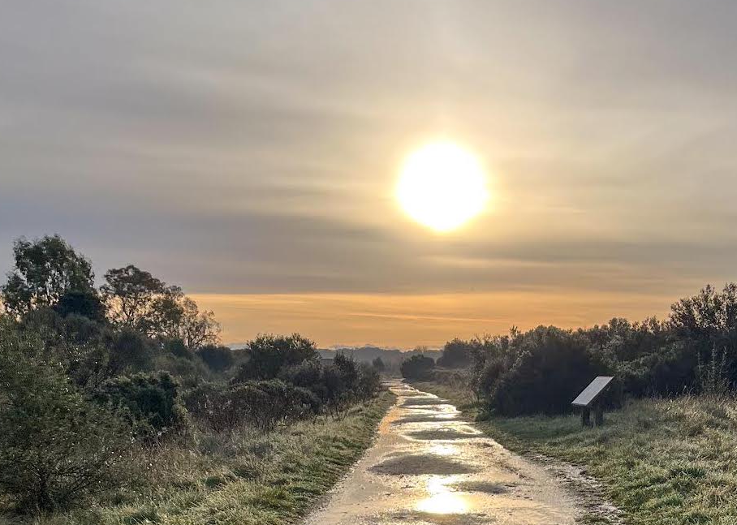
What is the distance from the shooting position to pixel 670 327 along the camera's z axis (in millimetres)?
37000

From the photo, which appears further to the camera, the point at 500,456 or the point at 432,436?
the point at 432,436

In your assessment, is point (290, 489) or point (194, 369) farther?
point (194, 369)

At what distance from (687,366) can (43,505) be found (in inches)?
1076

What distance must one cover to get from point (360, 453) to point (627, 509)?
952 cm

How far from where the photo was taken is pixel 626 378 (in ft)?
96.0

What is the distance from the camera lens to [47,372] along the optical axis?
11.4m

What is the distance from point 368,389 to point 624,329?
19.1 m

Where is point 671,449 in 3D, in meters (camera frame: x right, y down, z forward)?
(6.76, 4.18, 14.47)

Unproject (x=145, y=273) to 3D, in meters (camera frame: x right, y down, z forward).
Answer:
(-24.76, 1.26, 72.70)

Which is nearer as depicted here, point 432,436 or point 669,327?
point 432,436

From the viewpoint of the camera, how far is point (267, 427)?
22.0m

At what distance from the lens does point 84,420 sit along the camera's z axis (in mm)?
12067

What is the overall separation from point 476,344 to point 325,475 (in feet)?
155

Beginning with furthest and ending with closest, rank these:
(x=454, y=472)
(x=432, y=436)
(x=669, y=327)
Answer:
(x=669, y=327) → (x=432, y=436) → (x=454, y=472)

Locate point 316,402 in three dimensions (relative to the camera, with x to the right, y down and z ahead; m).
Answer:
(-2.60, 7.10, 33.10)

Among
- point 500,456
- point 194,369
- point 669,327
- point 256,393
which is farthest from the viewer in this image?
point 194,369

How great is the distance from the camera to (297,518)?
10.9 metres

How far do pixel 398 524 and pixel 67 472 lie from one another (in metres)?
5.97

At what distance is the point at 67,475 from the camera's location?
11709mm

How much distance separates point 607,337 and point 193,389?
1081 inches

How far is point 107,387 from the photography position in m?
20.4

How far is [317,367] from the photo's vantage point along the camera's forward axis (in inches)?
1638
